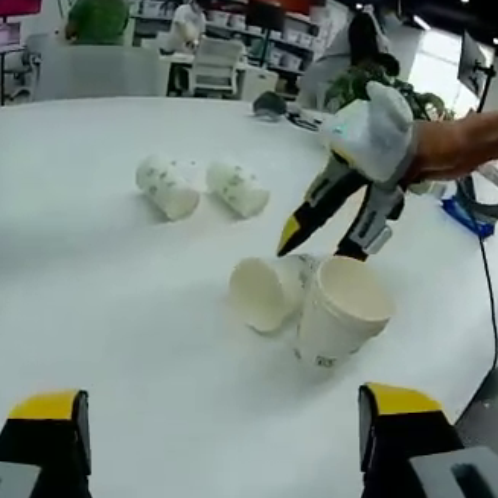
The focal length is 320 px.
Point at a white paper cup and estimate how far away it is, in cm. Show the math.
Location: (232, 181)
Edge pixels: (210, 165), (263, 208)
Apparent span = sqrt((263 - 210)^2 + (208 - 165)^2) = 68 px
Real span: about 10.7 cm
Distance from the camera = focal length * real span / apparent span = 320 * 10.7 / 68 = 50.4 cm
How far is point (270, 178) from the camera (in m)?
0.633
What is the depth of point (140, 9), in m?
3.726
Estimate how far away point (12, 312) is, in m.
0.274
